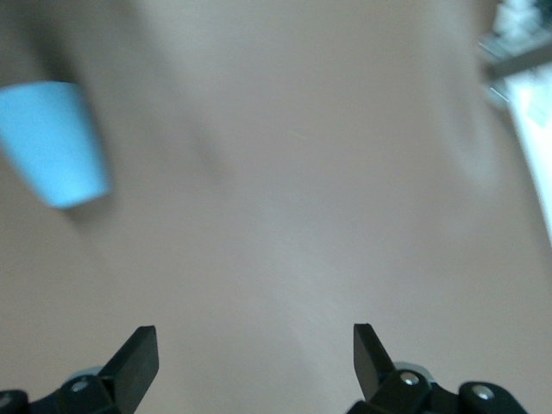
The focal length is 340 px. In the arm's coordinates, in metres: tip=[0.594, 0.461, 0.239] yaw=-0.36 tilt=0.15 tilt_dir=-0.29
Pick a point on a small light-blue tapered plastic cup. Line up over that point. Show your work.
Small light-blue tapered plastic cup: at (48, 141)
Spot straight below the gripper: (236, 239)
Gap right in the picture ≈ -0.175 m
Gap up in the picture ≈ 0.108 m
Picture right, in the arm's axes = (cos(yaw), sin(yaw)) = (cos(-0.36), sin(-0.36)) = (0.936, -0.352)
Picture up, in the arm's axes = (-sin(yaw), cos(yaw)) = (0.352, 0.936)
Move = gap right × picture right + gap up × picture up = -0.175 × (0.936, -0.352) + 0.108 × (0.352, 0.936) = (-0.126, 0.163) m
Goal = tip + move = (0.594, 0.461) + (-0.126, 0.163) = (0.468, 0.624) m
Length of the move = √((-0.126)² + 0.163²) = 0.206 m
Already lined up (within 0.02 m)? 0.206 ≥ 0.02, so no
